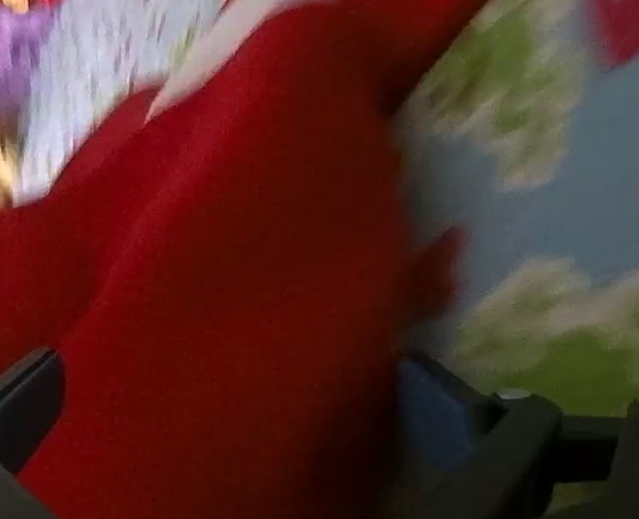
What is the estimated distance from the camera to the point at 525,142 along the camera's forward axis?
0.594ft

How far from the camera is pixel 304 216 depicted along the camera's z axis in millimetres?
175

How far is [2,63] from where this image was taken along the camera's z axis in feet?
5.158

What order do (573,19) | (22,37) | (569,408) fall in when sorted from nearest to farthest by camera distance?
(569,408) < (573,19) < (22,37)

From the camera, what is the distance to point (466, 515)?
6.7cm

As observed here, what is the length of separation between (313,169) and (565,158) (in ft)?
0.233

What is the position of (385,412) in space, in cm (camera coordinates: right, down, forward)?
(1.9, 4.2, 17.1)

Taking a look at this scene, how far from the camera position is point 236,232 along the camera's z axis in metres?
0.170

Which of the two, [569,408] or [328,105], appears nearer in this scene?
[569,408]

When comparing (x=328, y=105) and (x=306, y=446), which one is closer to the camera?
(x=306, y=446)

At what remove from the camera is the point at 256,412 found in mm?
162

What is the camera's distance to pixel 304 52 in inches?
7.81

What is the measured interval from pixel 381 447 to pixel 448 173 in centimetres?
9.0

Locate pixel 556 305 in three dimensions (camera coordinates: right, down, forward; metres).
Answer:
(0.062, 0.012, 0.159)

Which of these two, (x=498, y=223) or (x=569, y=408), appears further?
(x=498, y=223)

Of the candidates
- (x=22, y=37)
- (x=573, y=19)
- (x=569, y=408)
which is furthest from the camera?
(x=22, y=37)

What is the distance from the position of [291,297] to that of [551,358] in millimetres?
70

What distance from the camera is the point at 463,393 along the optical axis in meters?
0.109

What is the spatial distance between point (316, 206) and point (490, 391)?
0.070 metres

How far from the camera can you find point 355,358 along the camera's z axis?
0.167 metres

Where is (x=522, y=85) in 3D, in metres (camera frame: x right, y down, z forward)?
(0.064, -0.052, 0.187)

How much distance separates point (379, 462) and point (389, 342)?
1.31 inches
